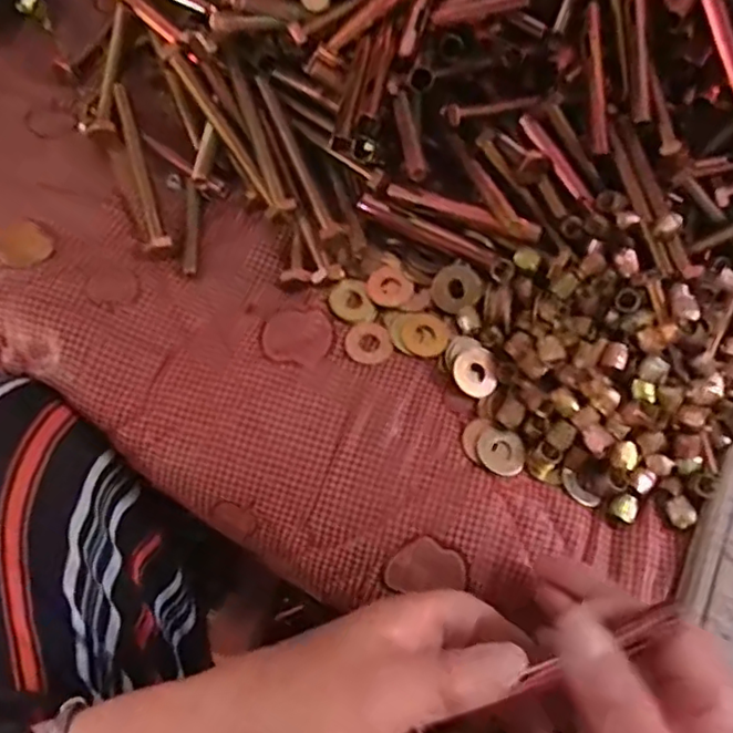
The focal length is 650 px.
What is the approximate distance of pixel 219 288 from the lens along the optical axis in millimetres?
338

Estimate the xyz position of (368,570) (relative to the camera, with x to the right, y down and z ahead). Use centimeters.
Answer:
(0.1, 9.6, 30.7)

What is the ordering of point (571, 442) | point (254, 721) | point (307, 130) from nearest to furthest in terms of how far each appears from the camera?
point (254, 721) → point (571, 442) → point (307, 130)

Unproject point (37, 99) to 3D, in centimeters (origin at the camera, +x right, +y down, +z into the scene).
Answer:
(-18.9, -15.4, 37.4)

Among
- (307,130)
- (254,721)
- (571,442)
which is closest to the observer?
(254,721)

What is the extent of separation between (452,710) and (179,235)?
0.26 m

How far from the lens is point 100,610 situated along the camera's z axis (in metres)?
0.31

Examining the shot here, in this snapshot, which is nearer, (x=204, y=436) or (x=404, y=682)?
(x=404, y=682)

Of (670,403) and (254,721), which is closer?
(254,721)

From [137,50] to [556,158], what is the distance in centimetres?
25.3

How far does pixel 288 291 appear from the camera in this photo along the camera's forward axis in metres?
0.34

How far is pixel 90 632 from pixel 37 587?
0.03 meters

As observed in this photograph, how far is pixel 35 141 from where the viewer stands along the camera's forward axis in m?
0.36

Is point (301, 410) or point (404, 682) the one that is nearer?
point (404, 682)

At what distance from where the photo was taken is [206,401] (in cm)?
31.3

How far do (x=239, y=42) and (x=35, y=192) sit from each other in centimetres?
13.5

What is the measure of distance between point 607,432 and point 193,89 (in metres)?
0.28

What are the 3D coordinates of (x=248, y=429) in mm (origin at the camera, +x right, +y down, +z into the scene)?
(-56, 30, 311)

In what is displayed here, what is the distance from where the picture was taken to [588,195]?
0.35m

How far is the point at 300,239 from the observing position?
0.35m

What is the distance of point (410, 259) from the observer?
35.6 cm

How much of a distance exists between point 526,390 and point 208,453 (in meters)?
0.16

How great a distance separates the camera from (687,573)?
296 millimetres
